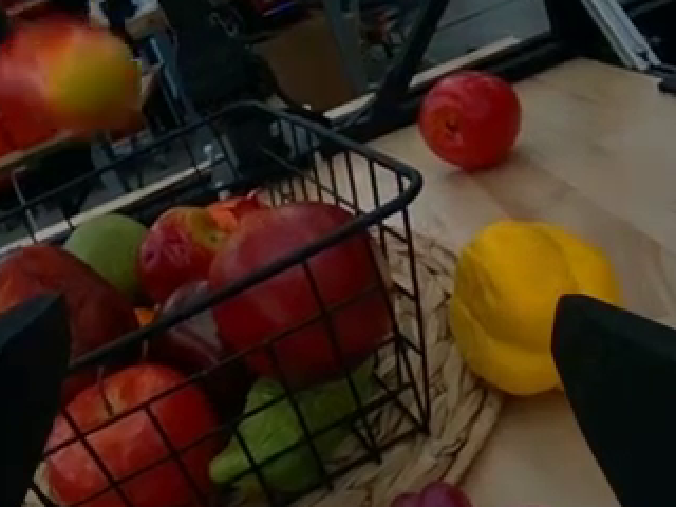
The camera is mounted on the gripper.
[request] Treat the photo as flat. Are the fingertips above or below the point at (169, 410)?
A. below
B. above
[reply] B
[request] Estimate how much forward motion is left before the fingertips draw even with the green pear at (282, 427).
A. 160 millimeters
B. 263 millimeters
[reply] A
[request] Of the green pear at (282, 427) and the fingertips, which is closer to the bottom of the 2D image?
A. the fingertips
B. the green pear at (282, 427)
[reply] B
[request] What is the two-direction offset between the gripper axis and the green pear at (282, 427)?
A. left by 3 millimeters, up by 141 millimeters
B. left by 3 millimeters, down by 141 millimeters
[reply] B
